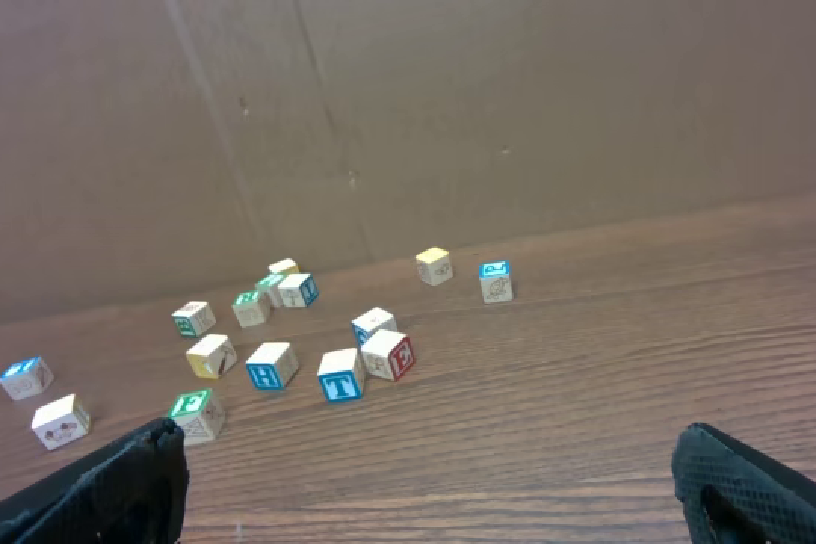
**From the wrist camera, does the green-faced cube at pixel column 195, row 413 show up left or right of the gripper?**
Left.

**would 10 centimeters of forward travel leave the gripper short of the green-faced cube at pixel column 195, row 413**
Yes.

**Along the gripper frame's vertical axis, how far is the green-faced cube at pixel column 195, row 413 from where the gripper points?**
Down: 19.1 centimeters.

